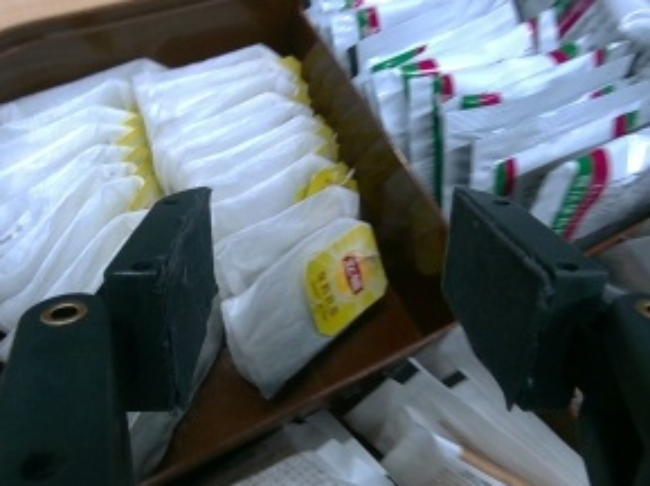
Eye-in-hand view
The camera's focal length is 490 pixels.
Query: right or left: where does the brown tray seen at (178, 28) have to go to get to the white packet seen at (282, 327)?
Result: Right
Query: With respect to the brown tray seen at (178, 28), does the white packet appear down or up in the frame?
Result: Down
